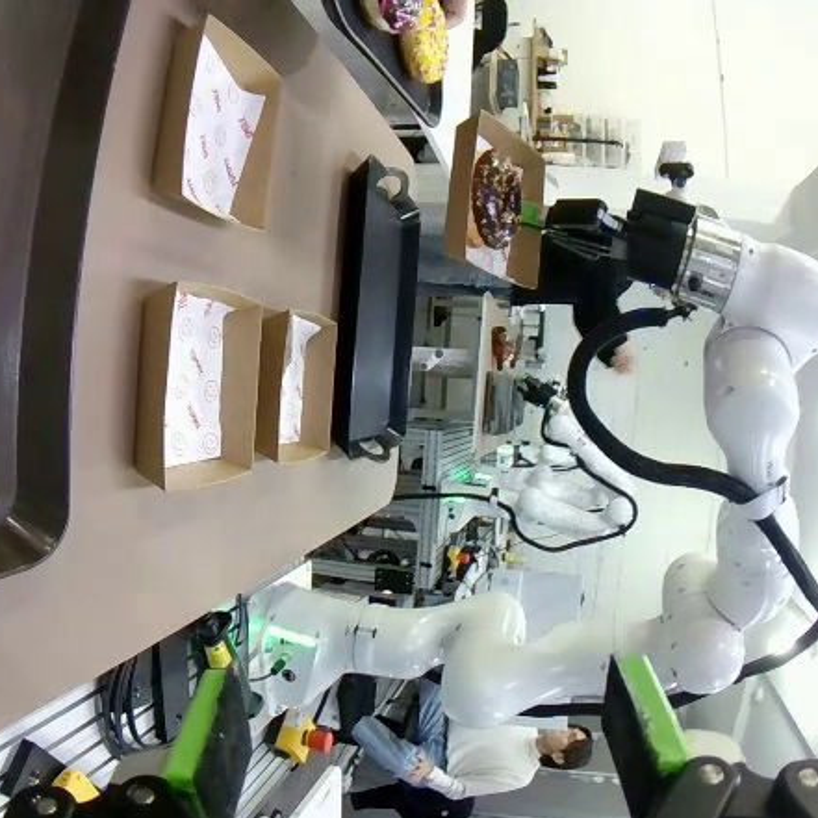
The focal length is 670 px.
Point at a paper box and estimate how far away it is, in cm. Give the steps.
Location: (193, 418)
Opposite edges: (191, 488), (204, 284)
Span in the image = √((204 − 191)² + (488 − 284)²) = 204 px
Real span ≈ 15.8 cm
Distance from the camera = focal length × real span ÷ span in the image = 670 × 15.8 ÷ 204 = 51.9 cm
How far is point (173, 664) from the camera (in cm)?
75.0
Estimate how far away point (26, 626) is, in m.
0.340
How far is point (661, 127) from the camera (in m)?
4.033
